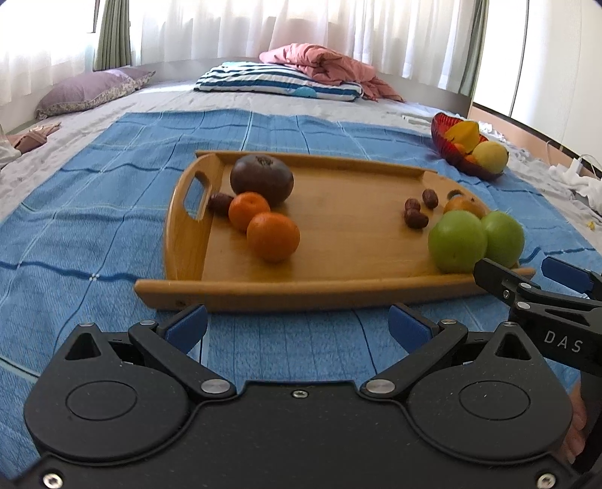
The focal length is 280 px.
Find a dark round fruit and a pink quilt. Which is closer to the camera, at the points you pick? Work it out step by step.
Dark round fruit: pixel (262, 179), depth ~ 27.1 cm
Pink quilt: pixel (327, 64), depth ~ 102.8 cm
Depths: 27.1 < 102.8
Answer: dark round fruit
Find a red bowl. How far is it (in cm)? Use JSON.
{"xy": [446, 149], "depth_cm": 55.0}
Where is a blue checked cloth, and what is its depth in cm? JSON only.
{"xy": [94, 226], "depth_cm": 24.2}
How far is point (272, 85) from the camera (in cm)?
102.7
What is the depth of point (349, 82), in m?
1.081
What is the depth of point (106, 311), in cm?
16.8
